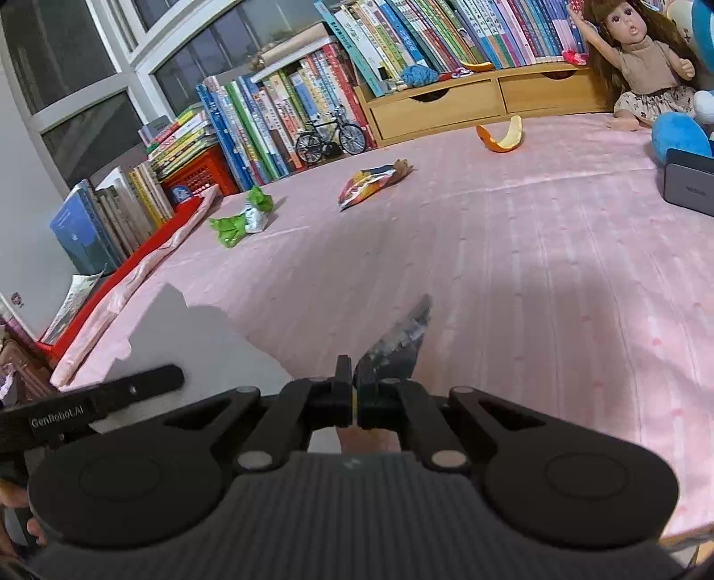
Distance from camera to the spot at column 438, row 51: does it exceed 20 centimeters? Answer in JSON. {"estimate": true}
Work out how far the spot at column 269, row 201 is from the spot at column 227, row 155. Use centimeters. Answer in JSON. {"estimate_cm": 31.3}
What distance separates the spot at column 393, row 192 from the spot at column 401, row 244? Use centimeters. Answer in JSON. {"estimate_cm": 12.3}
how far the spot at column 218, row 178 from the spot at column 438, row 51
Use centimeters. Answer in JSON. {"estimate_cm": 57.4}
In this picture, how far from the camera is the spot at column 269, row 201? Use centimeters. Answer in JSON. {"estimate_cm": 51.4}
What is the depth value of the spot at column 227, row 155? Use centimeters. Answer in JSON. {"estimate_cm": 71.3}
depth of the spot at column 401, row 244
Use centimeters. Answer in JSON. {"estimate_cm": 30.0}
